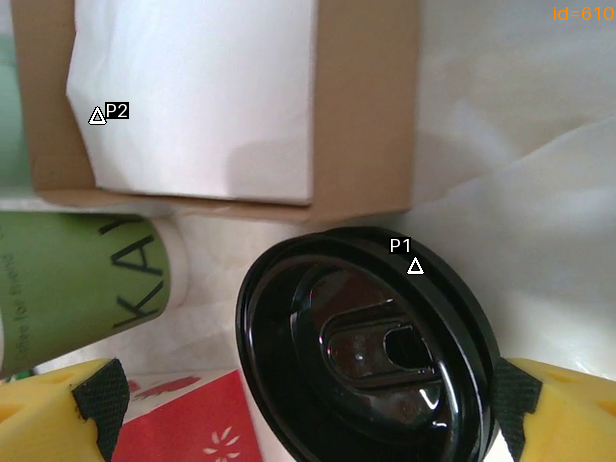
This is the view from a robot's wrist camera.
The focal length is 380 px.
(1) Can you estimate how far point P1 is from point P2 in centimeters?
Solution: 19.4 centimetres
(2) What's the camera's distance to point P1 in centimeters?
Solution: 10.9 centimetres
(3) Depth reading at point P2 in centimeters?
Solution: 20.9 centimetres
